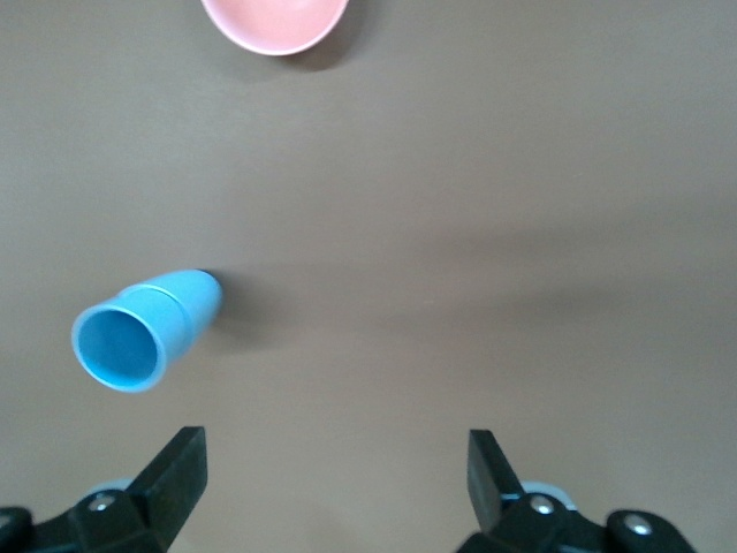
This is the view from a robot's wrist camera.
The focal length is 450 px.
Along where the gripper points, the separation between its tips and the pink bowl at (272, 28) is 0.29 metres.
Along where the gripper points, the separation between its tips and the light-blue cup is 0.26 metres.
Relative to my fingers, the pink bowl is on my left.
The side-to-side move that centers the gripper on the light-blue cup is 0.22 metres left.
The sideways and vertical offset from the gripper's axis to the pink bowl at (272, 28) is 0.08 metres left and 0.26 metres up.
